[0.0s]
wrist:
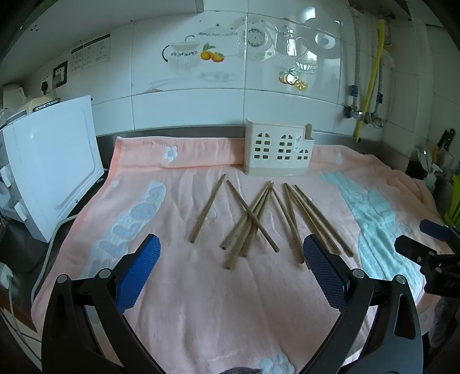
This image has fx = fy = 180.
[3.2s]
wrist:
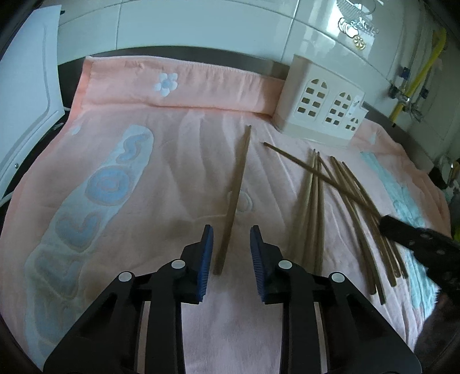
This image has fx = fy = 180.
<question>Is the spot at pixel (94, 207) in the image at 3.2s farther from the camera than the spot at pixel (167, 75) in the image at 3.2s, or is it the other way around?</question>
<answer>The spot at pixel (167, 75) in the image at 3.2s.</answer>
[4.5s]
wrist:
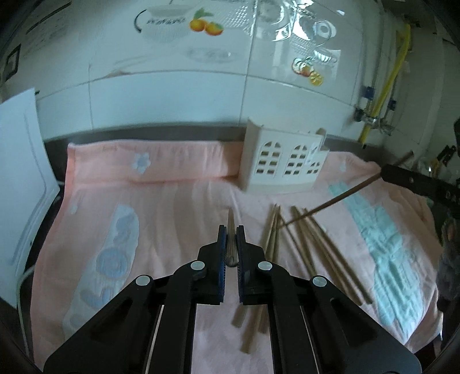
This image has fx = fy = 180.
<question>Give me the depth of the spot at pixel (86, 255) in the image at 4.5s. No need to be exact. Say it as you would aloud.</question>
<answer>Seven inches.</answer>
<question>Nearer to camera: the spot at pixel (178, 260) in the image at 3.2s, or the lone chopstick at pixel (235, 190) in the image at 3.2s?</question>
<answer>The spot at pixel (178, 260) in the image at 3.2s.</answer>
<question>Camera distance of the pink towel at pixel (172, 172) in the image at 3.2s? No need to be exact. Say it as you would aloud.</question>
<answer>Seven inches.</answer>
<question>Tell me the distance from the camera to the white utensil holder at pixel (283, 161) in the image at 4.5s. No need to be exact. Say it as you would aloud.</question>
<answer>Thirteen inches.</answer>
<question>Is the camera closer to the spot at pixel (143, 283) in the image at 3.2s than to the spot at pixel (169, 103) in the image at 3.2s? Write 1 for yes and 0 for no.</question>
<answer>1</answer>
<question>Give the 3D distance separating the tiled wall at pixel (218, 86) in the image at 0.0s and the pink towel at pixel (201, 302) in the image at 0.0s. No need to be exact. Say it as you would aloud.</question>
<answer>Nineteen inches.</answer>
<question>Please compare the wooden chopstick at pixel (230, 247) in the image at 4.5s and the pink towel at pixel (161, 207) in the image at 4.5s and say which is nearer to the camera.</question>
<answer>The wooden chopstick.</answer>
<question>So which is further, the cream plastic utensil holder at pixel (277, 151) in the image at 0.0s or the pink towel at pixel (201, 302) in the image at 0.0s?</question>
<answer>The cream plastic utensil holder.</answer>
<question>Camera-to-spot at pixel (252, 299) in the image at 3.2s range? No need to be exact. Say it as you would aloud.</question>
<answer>Four inches.</answer>
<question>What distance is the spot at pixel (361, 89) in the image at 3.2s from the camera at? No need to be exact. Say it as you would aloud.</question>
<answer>Nine inches.</answer>
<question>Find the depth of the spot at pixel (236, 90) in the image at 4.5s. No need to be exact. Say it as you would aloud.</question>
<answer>Thirteen inches.</answer>
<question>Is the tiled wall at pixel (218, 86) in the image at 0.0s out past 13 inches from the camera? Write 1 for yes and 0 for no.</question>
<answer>1</answer>
